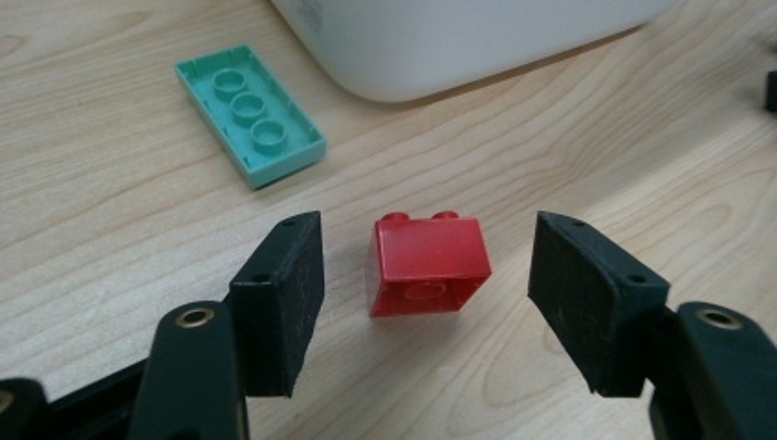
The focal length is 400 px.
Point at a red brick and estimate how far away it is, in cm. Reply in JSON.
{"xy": [426, 264], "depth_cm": 11.0}
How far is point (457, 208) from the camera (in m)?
0.161
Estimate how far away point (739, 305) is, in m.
0.159
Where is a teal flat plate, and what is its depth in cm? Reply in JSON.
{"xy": [250, 112], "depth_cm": 15.9}
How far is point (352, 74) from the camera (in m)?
0.161
